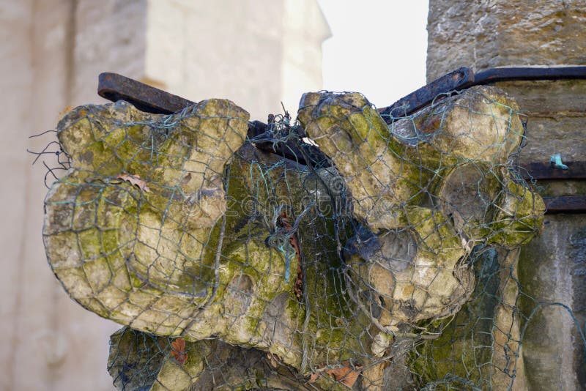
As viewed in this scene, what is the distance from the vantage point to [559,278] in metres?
1.82

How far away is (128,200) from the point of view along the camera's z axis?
4.25ft

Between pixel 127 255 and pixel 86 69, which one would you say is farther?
pixel 86 69

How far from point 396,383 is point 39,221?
2998 mm

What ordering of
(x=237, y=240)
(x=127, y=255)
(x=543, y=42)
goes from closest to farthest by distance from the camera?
(x=127, y=255), (x=237, y=240), (x=543, y=42)

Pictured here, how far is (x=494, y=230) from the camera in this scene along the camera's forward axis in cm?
154

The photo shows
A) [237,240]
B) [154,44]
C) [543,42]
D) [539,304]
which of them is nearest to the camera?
[237,240]

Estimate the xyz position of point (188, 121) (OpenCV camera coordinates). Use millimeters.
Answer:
(-205, -144, 1393)

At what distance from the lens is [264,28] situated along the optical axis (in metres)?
4.68

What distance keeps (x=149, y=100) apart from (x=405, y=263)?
0.66 metres

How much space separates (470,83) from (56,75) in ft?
10.6

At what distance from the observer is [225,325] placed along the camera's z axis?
4.70ft

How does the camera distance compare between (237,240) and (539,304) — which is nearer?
(237,240)

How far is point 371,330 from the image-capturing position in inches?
62.1

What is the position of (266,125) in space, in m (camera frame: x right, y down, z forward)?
(-0.07, -0.18, 1.80)

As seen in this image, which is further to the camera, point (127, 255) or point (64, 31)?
point (64, 31)

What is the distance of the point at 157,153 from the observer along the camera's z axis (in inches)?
54.2

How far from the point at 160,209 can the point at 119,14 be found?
9.23 ft

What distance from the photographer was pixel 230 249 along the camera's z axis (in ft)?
4.83

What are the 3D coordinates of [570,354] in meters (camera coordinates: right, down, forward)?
(0.70, 0.40, 1.78)

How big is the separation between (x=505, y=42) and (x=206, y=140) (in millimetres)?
1139

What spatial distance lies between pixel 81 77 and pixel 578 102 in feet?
9.81

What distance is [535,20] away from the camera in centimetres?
213
